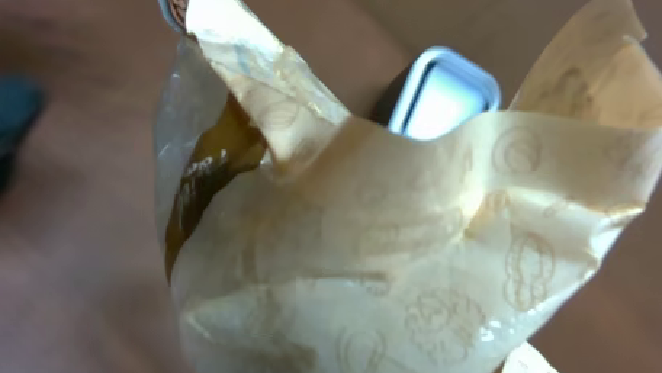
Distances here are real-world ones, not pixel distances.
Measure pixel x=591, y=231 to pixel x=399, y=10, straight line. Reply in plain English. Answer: Straight-line distance, pixel x=591, y=231 to pixel x=399, y=10: 46.1 cm.
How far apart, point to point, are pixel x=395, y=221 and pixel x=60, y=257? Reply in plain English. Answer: The real-world distance between pixel x=395, y=221 and pixel x=60, y=257 is approximately 31.4 cm.
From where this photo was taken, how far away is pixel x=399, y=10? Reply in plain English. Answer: The range from the camera to pixel x=399, y=10 is 48.3 cm.
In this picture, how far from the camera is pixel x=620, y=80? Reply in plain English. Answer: From the look of it, pixel x=620, y=80 is 7.9 cm from the camera.
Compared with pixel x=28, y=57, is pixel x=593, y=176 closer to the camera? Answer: yes
